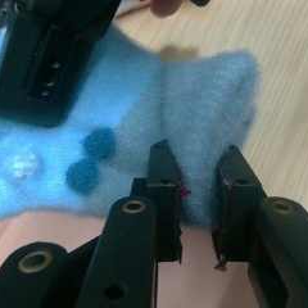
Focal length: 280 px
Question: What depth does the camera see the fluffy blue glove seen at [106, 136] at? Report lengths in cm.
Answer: 11.7 cm.

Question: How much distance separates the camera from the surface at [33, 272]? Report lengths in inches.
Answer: 2.1 in.

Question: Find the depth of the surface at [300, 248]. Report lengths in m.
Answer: 0.055 m.

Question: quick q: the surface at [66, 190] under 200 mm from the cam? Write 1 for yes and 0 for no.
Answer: 1

